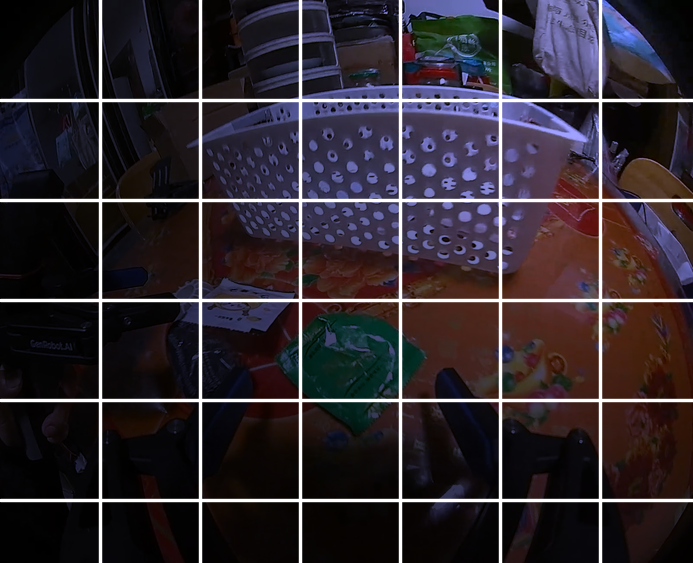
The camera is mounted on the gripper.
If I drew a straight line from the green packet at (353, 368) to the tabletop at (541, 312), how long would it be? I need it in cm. 14.6cm
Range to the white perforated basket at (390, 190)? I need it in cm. 15.5cm
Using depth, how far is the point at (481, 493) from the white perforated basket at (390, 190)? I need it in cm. 18.4cm
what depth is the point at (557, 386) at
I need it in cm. 12.2cm
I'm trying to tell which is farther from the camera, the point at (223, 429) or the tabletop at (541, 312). the tabletop at (541, 312)
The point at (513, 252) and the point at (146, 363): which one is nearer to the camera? the point at (513, 252)
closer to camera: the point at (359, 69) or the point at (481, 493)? the point at (481, 493)
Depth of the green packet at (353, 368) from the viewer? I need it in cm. 14.7cm
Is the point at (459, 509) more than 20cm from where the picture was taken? no
